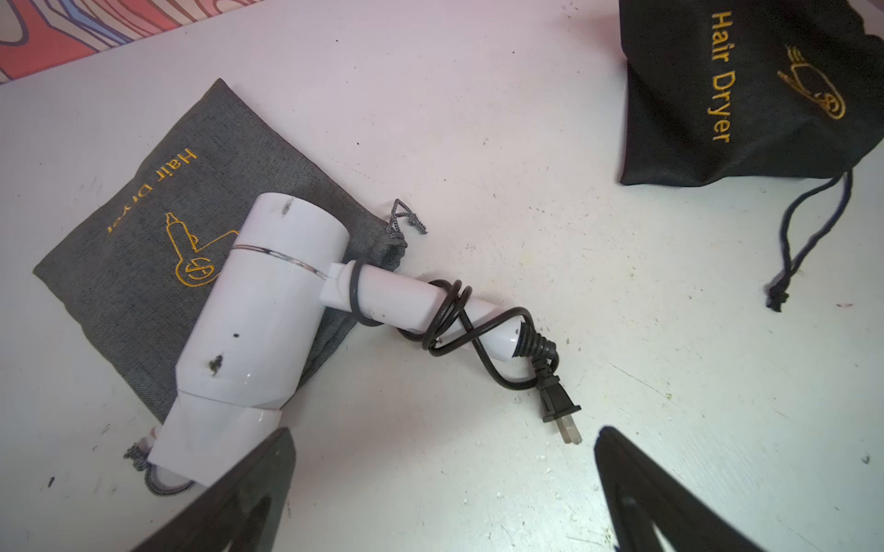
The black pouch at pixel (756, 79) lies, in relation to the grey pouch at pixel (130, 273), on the right side of it in the image.
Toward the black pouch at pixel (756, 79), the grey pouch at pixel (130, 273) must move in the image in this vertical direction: up.
